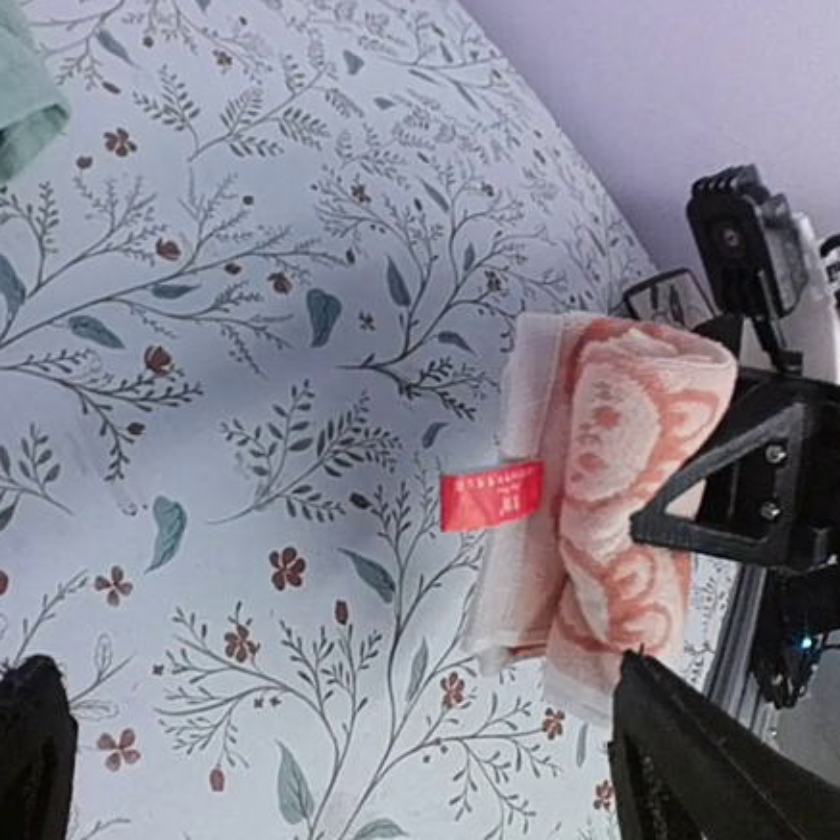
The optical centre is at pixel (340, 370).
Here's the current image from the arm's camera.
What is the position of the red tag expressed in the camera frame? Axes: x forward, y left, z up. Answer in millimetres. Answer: (178, -42, -36)
